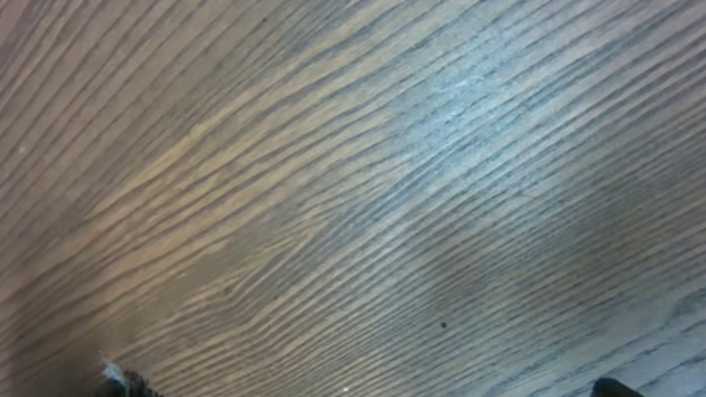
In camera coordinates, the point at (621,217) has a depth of 18.2 centimeters.
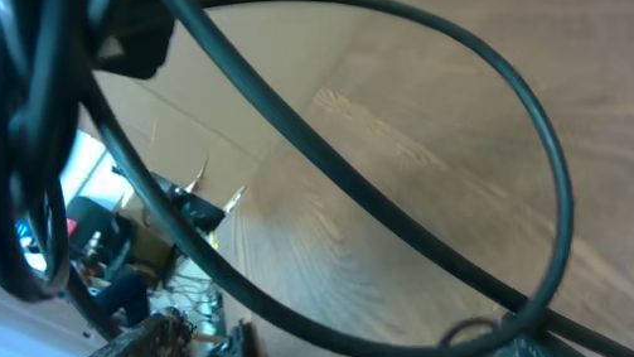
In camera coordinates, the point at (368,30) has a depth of 88.7 centimeters.
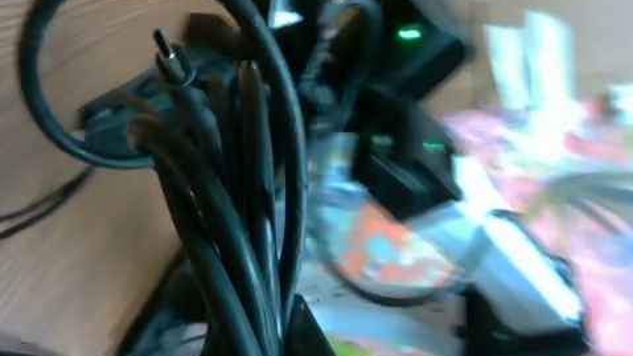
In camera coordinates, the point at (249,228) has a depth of 7.8 centimeters.
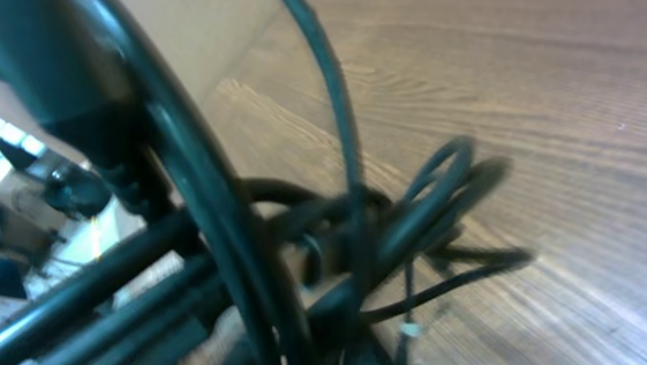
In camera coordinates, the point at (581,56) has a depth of 37.6 centimeters.
